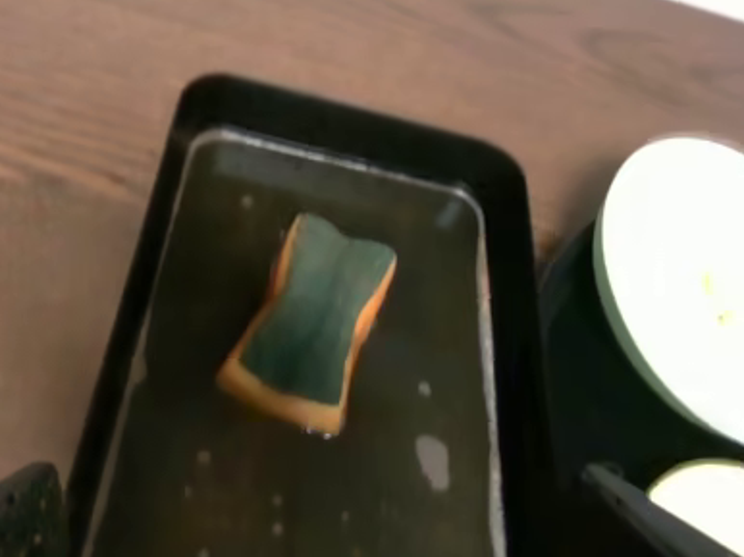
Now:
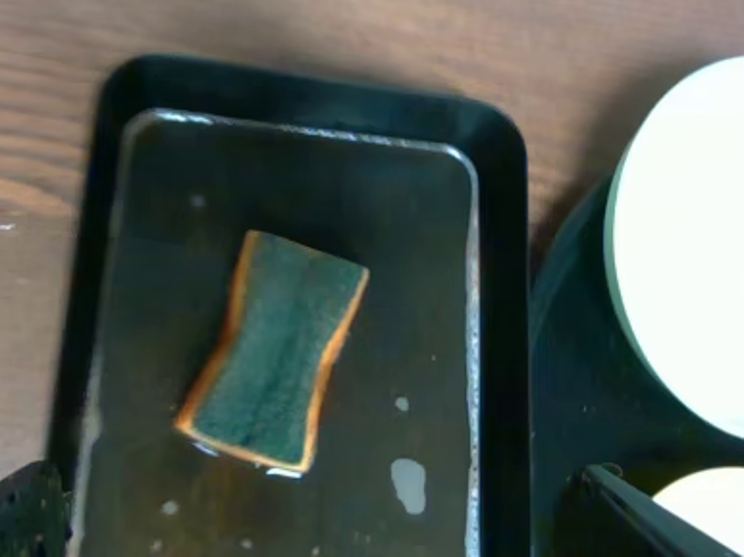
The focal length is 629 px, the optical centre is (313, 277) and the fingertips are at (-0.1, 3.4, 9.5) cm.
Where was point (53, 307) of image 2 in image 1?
[111, 270]
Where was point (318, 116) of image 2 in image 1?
[354, 148]
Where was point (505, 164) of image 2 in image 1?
[508, 194]
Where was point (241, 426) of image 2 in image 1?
[284, 369]
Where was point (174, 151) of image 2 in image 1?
[230, 162]
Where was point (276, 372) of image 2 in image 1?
[316, 328]
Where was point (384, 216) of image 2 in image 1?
[404, 234]
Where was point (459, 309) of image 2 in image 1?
[472, 317]
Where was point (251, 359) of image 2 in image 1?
[293, 315]
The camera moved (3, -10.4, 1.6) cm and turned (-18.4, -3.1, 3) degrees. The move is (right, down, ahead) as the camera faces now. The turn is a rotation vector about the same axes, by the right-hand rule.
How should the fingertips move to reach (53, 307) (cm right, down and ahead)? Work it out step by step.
Match in image 1: (111, 270)
Lens distortion: small
Corrected for the turn = (111, 270) rotated by (18.4, 3.1, -3) degrees = (133, 72)
Disparity in y = 72 - 307 = -235 px
Pixels from centre = 72 - 277 = -205 px
Depth = (focal length · move down - pixels from centre · move ahead) / disparity = (629 · (-10.4) - (-205) · 1.6) / (-235) = (-6541.6 - (-328)) / (-235) = -6213.6 / (-235) = 26.4 cm
Right of the camera = (x - centre x) · depth / focal length = (53 - 313) · 26.4 / 629 = -10.9 cm
Down from the camera = (y - centre y) · depth / focal length = (307 - 277) · 26.4 / 629 = 1.3 cm
Offset = (right, down, depth) - fingertips = (-10.9, 1.3, 26.4) - (-0.1, 3.4, 9.5) = (-10.8, -2.1, 16.9) cm
Between the fingers? no
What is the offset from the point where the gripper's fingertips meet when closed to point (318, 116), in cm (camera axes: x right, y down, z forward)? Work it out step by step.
Match in image 1: (354, 148)
Lens distortion: small
Corrected for the turn = (354, 148) rotated by (18.4, 3.1, -3) degrees = (383, -91)
Disparity in y = -91 - 116 = -207 px
Pixels from centre = -91 - 277 = -368 px
Depth = (focal length · move down - pixels from centre · move ahead) / disparity = (629 · (-10.4) - (-368) · 1.6) / (-207) = (-6541.6 - (-588.8)) / (-207) = -5952.8 / (-207) = 28.8 cm
Right of the camera = (x - centre x) · depth / focal length = (318 - 313) · 28.8 / 629 = 0.2 cm
Down from the camera = (y - centre y) · depth / focal length = (116 - 277) · 28.8 / 629 = -7.4 cm
Offset = (right, down, depth) - fingertips = (0.2, -7.4, 28.8) - (-0.1, 3.4, 9.5) = (0.3, -10.8, 19.3) cm
Between the fingers? no
